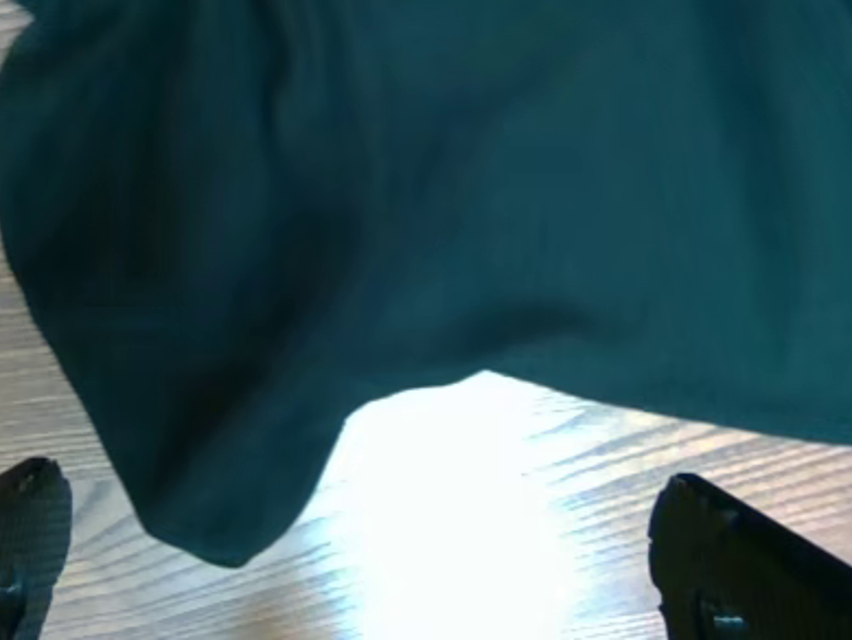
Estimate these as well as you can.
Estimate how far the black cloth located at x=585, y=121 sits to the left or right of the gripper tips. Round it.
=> Right 9 cm.
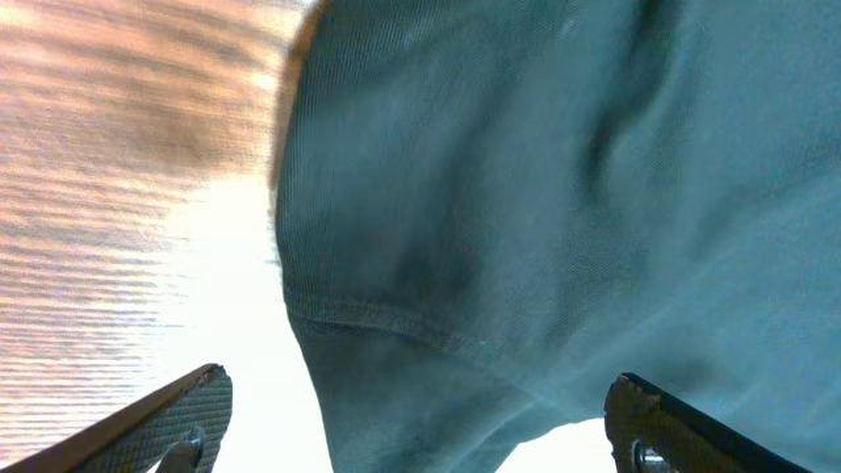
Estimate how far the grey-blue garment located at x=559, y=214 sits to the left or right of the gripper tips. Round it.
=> Right 5 cm.
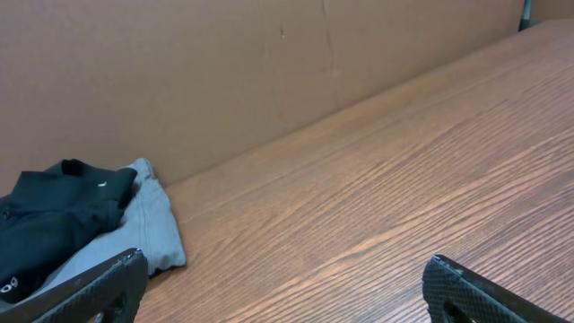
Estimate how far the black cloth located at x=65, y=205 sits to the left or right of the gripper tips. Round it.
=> Left 29 cm.
